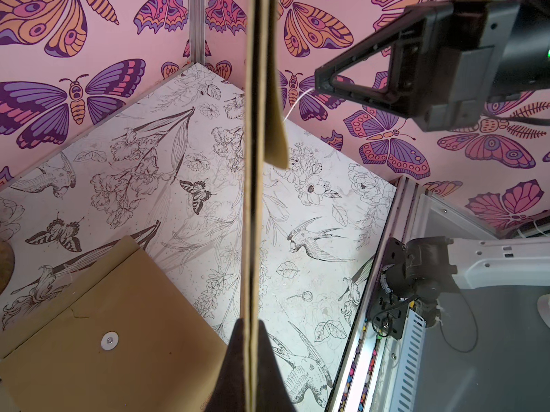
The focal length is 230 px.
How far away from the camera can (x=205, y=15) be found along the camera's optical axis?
652 mm

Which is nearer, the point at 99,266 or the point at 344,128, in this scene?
the point at 99,266

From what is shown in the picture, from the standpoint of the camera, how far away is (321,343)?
1.465 ft

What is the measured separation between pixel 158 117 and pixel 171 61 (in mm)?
209

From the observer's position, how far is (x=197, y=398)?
1.165 feet

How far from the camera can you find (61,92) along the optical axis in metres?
0.436

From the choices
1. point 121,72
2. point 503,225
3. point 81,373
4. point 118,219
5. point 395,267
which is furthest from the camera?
point 503,225

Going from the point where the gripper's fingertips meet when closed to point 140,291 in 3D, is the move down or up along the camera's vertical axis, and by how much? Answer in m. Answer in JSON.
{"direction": "down", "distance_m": 0.095}

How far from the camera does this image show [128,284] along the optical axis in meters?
0.392

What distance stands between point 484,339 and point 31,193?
3.178 ft

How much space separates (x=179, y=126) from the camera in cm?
58.2

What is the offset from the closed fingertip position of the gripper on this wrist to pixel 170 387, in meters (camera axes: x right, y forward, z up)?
(-0.154, 0.255, -0.217)

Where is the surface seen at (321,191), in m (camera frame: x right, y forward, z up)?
(0.115, 0.610, 0.036)

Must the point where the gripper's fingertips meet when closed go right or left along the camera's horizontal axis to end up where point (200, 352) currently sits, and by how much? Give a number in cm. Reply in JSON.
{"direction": "left", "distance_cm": 11.6}

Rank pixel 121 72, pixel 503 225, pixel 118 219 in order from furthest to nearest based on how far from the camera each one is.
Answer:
pixel 503 225 → pixel 121 72 → pixel 118 219

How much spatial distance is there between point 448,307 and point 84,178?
0.827m

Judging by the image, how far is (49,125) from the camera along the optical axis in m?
0.445

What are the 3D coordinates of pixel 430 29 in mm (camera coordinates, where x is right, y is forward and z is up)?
(99, 158, 107)

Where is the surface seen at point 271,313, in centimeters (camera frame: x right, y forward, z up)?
(-1.0, 44.6, -19.1)

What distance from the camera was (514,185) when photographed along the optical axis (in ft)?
1.947

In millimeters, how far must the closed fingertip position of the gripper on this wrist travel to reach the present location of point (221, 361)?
359

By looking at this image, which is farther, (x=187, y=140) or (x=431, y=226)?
(x=431, y=226)

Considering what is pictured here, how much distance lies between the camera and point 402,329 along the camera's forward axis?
0.489 m

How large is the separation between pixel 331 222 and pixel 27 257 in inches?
23.94

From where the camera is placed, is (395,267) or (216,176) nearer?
(395,267)

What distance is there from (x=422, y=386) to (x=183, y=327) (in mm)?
444

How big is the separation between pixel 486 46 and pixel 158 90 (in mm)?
692
